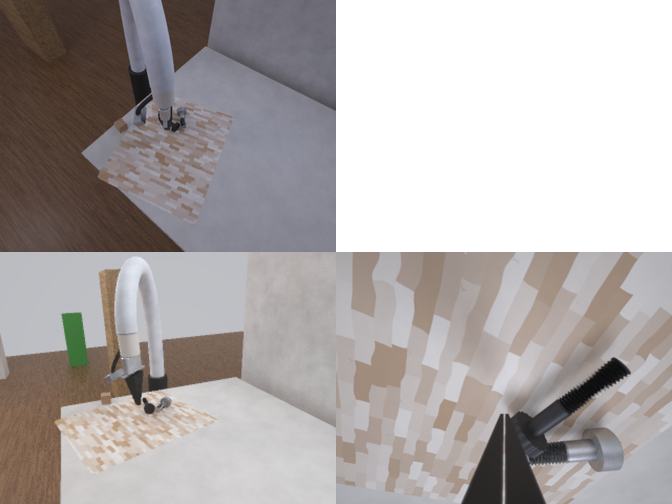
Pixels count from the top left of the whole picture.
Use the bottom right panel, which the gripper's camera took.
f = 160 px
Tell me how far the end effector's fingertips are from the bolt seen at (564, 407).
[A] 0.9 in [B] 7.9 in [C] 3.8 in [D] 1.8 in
[D] 1.8 in
